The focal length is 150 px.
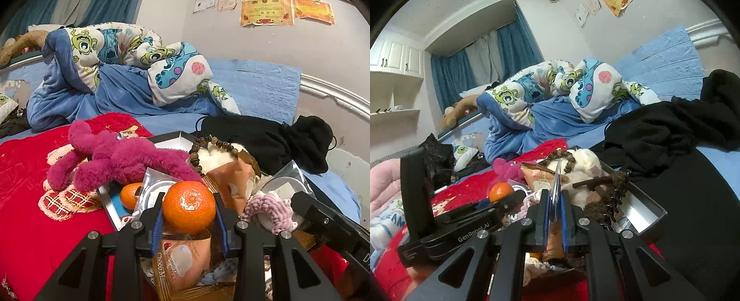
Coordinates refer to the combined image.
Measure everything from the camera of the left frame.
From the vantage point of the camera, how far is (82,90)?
0.569m

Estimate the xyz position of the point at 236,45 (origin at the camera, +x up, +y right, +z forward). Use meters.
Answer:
(0.678, 0.327, 0.744)

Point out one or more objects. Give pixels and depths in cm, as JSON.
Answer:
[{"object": "snack pouch", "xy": [183, 261], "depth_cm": 7.6}, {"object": "crowded box", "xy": [174, 137], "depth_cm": 33.6}, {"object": "tangerine", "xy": [188, 208], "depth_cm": 8.7}]

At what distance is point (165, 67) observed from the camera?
0.691 m

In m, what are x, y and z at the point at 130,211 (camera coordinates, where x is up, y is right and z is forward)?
(-0.074, -0.067, 0.163)

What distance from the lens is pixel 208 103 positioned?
832 millimetres

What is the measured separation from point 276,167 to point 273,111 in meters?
0.562

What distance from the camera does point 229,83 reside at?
0.852 m

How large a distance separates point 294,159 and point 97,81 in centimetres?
88.3

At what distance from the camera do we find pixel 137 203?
11.4 cm

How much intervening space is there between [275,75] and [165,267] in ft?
2.847

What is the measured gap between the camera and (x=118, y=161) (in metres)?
0.156

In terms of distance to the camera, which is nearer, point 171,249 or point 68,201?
point 171,249

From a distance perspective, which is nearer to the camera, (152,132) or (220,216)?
(220,216)

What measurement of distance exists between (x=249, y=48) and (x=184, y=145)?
80.7 cm

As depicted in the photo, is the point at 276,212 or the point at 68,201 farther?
the point at 68,201

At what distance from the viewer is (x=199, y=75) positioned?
2.330 feet

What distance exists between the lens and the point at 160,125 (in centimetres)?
55.1
